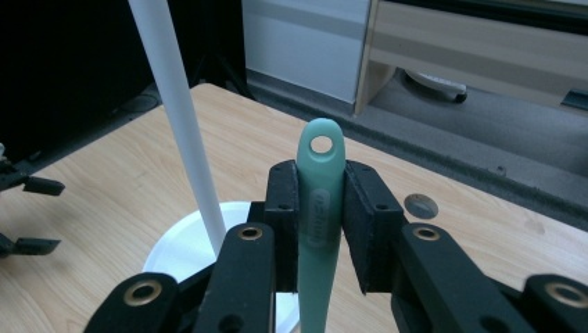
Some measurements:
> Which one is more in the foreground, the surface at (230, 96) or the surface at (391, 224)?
The surface at (391, 224).
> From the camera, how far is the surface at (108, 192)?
461 mm.
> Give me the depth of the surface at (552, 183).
1325 mm.
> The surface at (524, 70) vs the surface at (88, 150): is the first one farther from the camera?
Yep.
